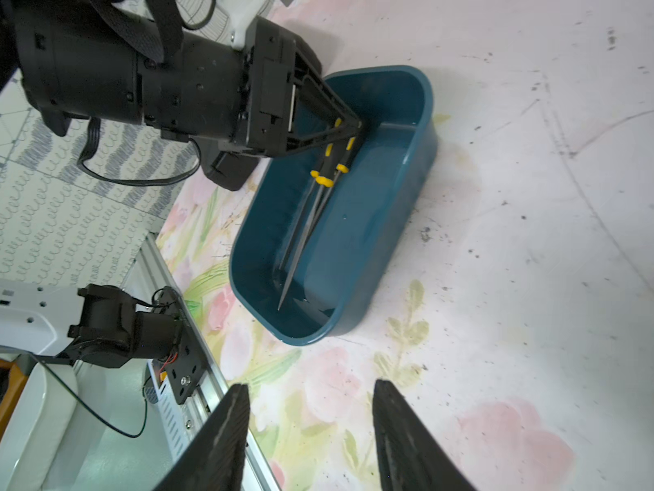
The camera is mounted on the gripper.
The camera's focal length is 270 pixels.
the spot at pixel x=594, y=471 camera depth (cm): 17
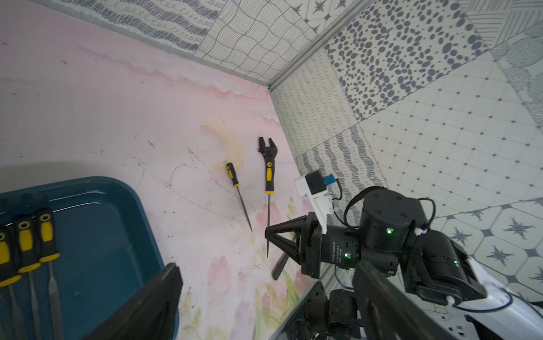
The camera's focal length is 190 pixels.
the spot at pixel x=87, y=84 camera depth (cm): 35
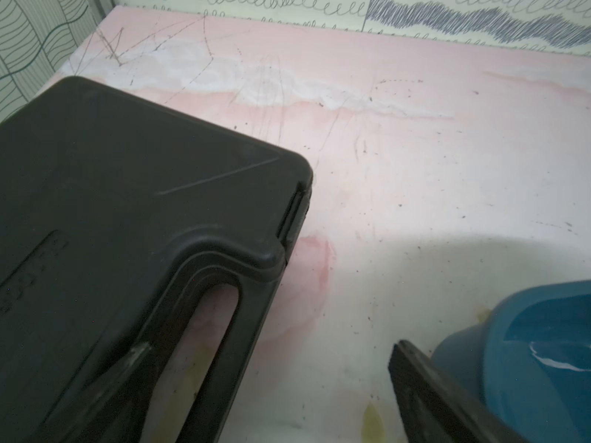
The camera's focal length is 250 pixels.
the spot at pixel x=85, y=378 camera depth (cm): 8
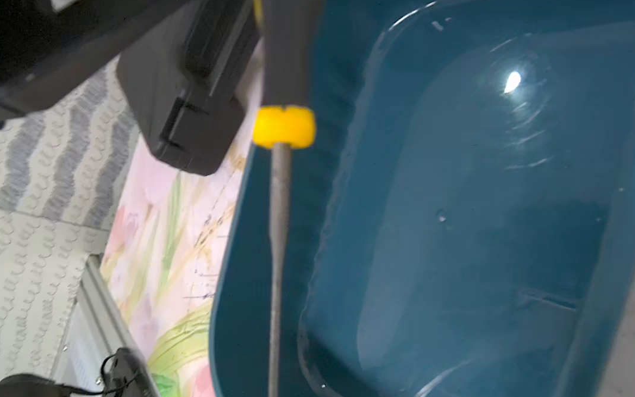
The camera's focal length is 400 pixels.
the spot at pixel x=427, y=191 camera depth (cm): 22
